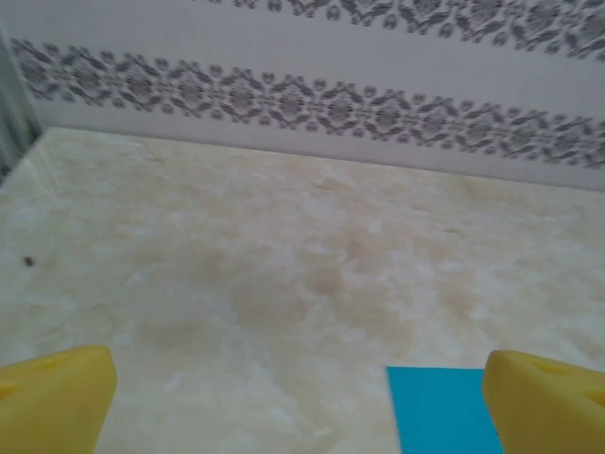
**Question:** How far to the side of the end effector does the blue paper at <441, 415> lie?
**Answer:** 113 mm right.

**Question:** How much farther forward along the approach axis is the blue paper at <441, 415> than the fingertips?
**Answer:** Roughly 129 mm.

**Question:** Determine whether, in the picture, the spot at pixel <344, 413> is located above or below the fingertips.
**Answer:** Below.

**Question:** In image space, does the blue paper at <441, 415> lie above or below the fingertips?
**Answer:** Below.

